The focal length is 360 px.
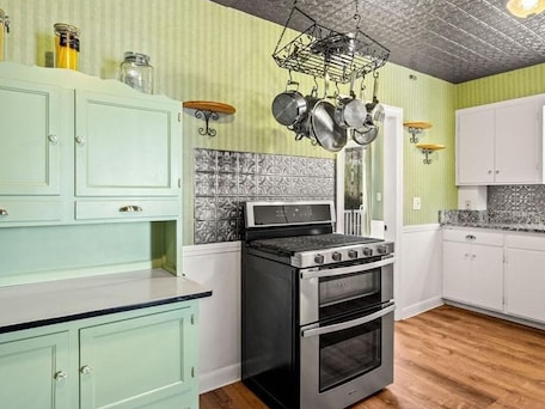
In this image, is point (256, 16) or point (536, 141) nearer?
point (256, 16)

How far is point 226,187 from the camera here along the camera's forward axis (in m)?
2.51

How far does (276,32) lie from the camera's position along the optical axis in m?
2.74

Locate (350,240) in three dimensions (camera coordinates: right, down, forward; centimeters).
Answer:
(52, 24, 240)

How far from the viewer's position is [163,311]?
1.69 metres

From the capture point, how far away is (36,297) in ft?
5.47

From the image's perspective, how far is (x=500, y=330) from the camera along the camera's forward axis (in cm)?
328

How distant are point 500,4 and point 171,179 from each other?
245cm

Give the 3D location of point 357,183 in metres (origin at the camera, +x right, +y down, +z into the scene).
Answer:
(1.29, -0.32, 5.39)

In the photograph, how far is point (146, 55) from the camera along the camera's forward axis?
213cm

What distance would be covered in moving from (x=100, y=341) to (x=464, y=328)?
316 cm

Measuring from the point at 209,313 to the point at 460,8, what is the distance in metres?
2.71

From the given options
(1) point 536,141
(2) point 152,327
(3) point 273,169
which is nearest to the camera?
(2) point 152,327

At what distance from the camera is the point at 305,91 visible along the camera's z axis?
295 centimetres

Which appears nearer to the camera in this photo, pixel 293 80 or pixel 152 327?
pixel 152 327

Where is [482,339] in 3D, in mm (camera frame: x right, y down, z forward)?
(1841, 1177, 3102)

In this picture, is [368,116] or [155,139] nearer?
[155,139]

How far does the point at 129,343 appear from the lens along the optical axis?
5.33 feet

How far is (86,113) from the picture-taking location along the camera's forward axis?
69.3 inches

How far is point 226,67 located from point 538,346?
3.33m

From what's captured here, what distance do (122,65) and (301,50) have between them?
1038 mm

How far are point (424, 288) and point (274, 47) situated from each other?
2.89 metres

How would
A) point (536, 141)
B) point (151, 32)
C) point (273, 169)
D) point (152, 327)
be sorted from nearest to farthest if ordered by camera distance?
1. point (152, 327)
2. point (151, 32)
3. point (273, 169)
4. point (536, 141)
